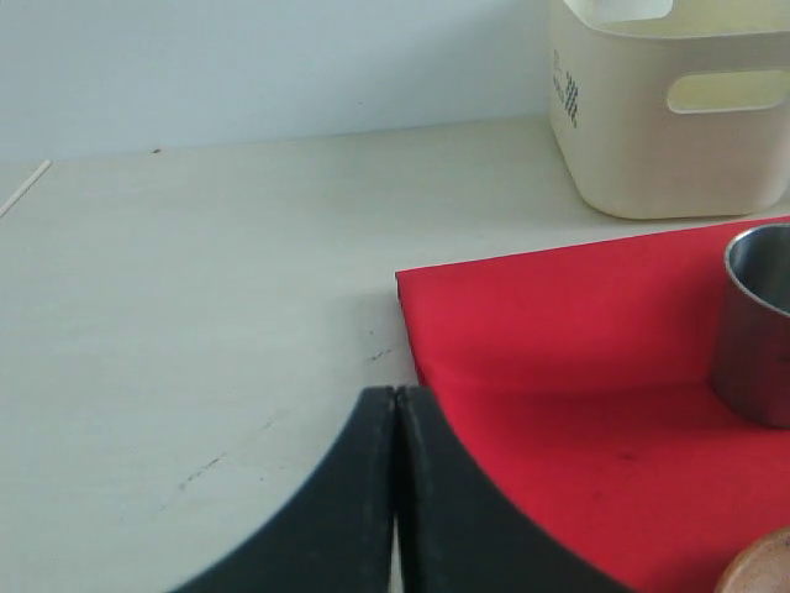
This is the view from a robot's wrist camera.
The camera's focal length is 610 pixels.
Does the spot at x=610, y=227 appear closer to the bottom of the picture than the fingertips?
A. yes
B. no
B

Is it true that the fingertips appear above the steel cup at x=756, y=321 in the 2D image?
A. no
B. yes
A

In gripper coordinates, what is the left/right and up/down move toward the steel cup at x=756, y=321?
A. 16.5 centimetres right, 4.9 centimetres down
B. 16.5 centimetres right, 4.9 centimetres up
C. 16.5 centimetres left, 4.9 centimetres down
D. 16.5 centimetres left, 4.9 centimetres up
A

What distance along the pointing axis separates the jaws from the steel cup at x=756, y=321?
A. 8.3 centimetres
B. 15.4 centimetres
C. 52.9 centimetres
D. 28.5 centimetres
B

